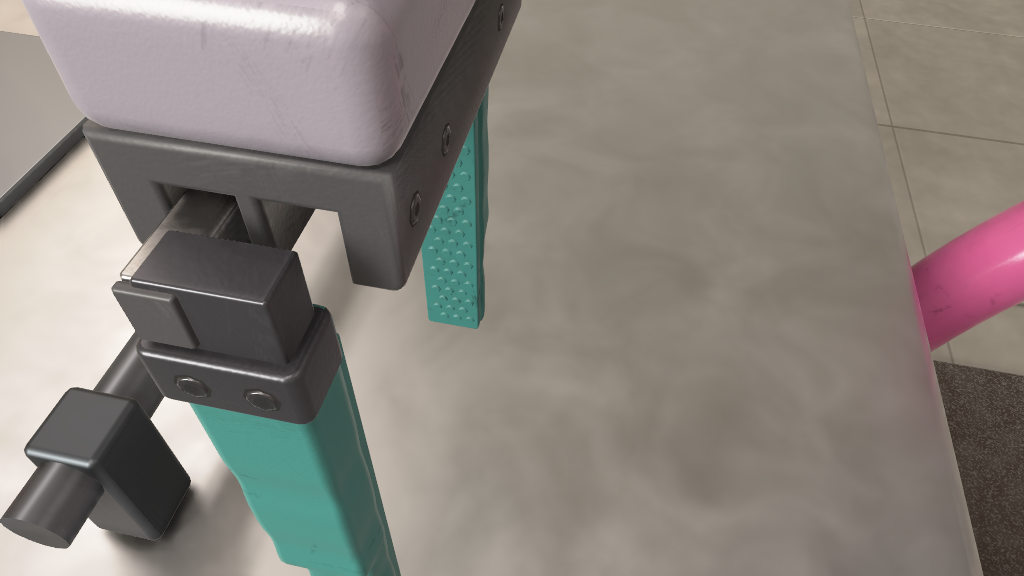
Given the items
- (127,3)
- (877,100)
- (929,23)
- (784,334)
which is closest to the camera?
(127,3)

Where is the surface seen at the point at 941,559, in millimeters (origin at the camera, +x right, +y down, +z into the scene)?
(153, 97, 251)

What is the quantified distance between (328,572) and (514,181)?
10.67 inches

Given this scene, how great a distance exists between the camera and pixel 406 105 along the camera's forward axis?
0.255 feet

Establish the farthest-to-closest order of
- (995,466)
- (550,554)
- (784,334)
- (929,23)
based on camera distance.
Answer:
1. (929,23)
2. (995,466)
3. (784,334)
4. (550,554)

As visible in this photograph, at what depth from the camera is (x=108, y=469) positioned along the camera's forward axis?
0.211 metres

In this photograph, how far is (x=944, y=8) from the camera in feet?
7.670

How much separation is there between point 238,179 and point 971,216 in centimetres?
192.8

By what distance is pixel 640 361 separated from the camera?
1.000ft

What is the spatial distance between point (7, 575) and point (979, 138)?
219.9 cm

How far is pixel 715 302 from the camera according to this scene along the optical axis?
32.8 centimetres

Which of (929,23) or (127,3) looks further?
(929,23)

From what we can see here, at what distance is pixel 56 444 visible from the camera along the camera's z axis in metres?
0.209

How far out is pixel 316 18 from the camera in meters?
0.066

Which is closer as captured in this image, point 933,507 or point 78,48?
point 78,48

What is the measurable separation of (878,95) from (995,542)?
1.306 metres

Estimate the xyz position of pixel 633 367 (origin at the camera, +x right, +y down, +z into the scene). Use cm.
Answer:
(5.2, 3.4, 30.3)

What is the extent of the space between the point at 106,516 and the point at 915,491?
11.44 inches

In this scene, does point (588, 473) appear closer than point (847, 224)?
Yes

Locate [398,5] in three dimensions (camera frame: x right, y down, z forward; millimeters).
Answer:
(-11, -28, 71)

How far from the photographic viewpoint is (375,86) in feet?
0.233

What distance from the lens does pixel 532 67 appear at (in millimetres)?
458

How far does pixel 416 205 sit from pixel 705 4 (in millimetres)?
500
